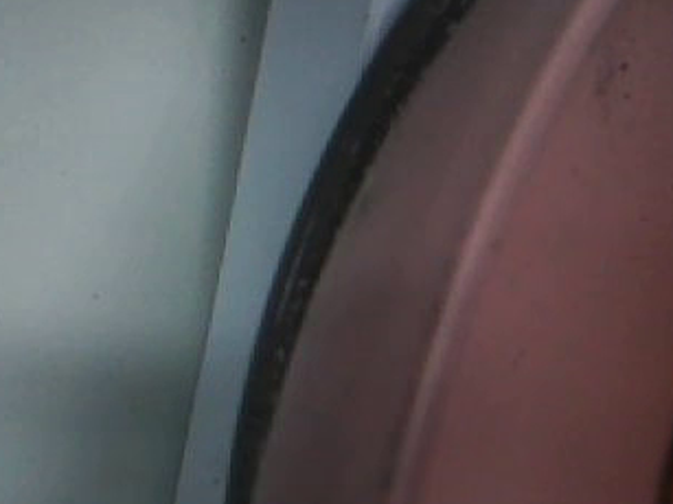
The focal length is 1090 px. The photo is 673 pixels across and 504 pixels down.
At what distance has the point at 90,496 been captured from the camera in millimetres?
188

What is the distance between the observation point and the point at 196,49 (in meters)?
0.191

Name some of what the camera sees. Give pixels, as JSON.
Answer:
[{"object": "round pink plate", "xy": [571, 275]}]

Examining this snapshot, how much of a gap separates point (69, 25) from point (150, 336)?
2.13 inches

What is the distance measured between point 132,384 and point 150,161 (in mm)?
39

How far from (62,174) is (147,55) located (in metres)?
0.025

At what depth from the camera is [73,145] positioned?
0.592ft

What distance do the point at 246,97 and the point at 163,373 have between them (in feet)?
0.169

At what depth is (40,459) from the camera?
0.599 ft

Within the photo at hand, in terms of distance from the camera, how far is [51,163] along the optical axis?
0.179 meters

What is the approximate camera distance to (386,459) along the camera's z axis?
81 millimetres

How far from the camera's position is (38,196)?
178mm

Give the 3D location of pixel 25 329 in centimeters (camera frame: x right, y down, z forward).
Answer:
(-5.2, 1.3, 17.9)

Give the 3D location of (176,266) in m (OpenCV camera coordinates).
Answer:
(-0.028, 0.003, 0.193)

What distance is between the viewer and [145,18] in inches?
7.29
